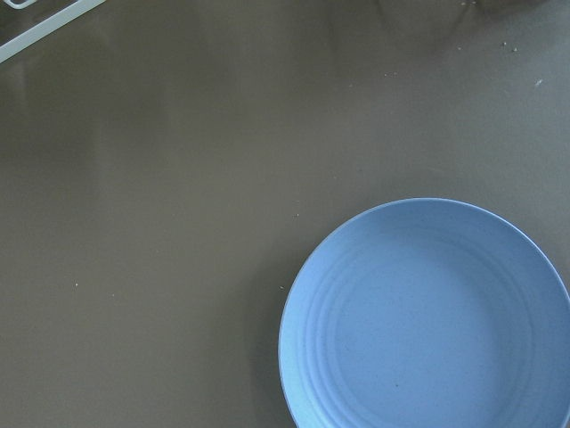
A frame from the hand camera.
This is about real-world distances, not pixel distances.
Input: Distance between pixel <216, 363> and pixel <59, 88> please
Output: roughly 260 mm
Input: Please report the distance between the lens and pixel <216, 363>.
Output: roughly 327 mm
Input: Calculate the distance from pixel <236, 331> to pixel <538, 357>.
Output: roughly 234 mm
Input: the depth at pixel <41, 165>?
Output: roughly 338 mm
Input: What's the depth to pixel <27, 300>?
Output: roughly 328 mm
